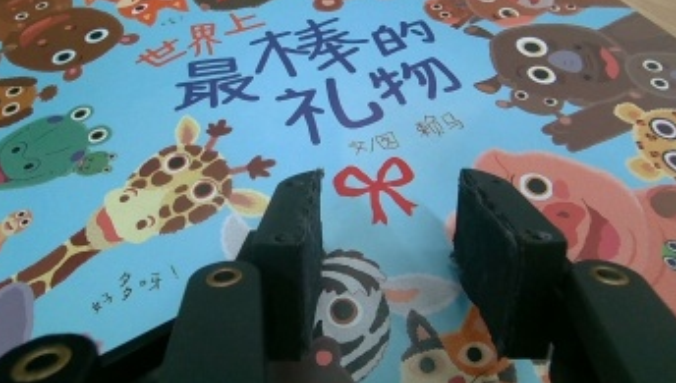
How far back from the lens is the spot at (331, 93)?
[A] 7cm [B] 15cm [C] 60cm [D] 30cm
B
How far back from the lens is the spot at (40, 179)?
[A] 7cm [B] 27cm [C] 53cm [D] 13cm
D
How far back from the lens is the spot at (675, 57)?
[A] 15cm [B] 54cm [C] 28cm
A
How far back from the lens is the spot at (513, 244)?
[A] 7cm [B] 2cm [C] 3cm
A
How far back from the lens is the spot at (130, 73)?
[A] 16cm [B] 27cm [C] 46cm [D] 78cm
A
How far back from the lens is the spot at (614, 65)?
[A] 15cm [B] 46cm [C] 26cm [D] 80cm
A
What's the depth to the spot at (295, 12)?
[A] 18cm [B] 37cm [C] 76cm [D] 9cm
A
